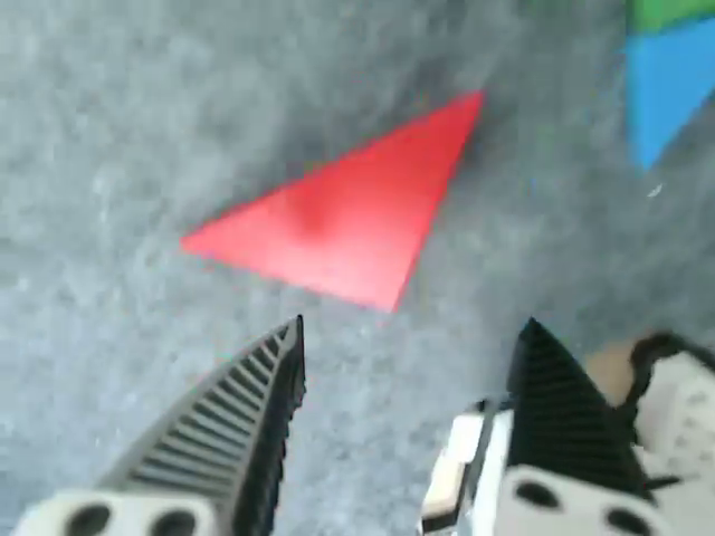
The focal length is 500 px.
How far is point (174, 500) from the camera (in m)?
0.072
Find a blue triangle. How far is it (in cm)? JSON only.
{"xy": [671, 64], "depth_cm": 12.2}
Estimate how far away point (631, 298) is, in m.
0.157
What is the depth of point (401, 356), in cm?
16.8
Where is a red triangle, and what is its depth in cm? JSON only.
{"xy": [341, 233], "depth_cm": 15.0}
